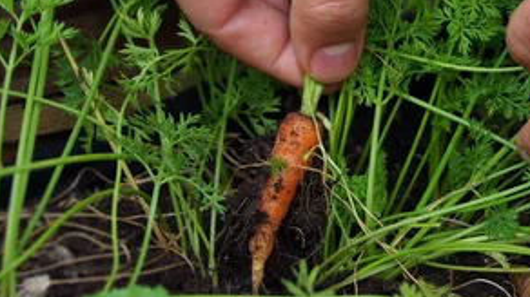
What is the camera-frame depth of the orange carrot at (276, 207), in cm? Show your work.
Edges: (314, 117), (251, 289)
Actual size across the view ≈ 5.6 cm
Apparent size = √((314 - 251)² + (289 - 117)²) = 183 px
Focal length ≈ 1640 px
Depth = focal length · actual size / apparent size = 1640 · 5.6 / 183 = 50.2 cm
